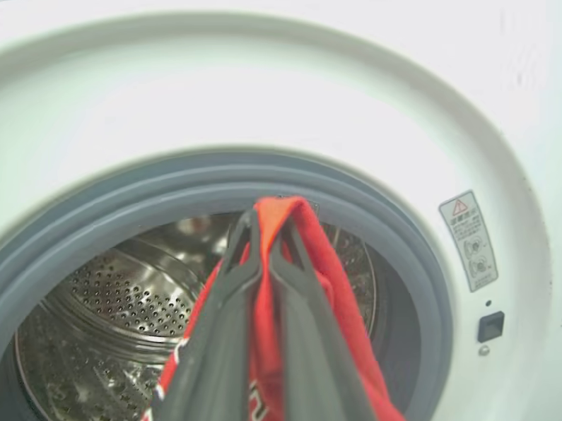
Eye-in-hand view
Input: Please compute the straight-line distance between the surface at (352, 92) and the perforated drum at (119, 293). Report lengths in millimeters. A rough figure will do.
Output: 560 millimetres
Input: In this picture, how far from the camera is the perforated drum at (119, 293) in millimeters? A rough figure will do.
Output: 597 millimetres
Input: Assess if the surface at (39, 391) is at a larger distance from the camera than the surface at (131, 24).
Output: yes
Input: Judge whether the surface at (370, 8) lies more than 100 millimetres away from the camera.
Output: yes
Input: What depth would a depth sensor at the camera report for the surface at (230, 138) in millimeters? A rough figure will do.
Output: 176 millimetres
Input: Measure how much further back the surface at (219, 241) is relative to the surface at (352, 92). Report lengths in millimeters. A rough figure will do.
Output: 398 millimetres
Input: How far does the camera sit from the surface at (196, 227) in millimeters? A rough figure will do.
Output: 579 millimetres
